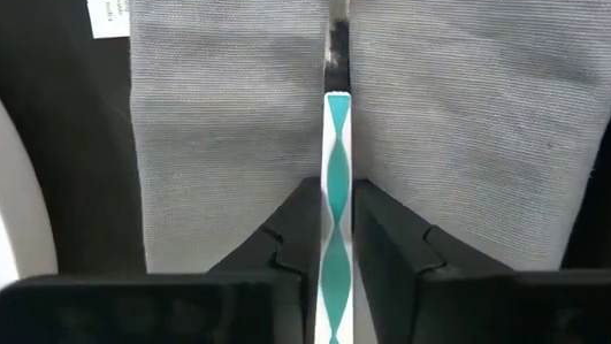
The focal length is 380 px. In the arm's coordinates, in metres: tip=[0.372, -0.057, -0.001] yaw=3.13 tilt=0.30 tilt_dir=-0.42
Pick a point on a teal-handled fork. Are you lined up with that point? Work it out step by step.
Teal-handled fork: at (336, 148)
Spot straight below the gripper: (345, 201)
Offset right in the picture ≈ -0.001 m
Offset up in the picture ≈ 0.018 m
Picture right, in the arm's axes = (cos(yaw), sin(yaw)) = (cos(3.13), sin(3.13)) = (-1.000, 0.012)
Picture up, in the arm's axes = (-sin(yaw), cos(yaw)) = (-0.012, -1.000)
Move = offset right × picture right + offset up × picture up = -0.001 × (-1.000, 0.012) + 0.018 × (-0.012, -1.000) = (0.001, -0.018) m
Goal = tip + move = (0.372, -0.057) + (0.001, -0.018) = (0.373, -0.075) m
Length of the move = √(0.001² + (-0.018)²) = 0.018 m
Lined up (within 0.02 m)? 0.018 < 0.02, so yes
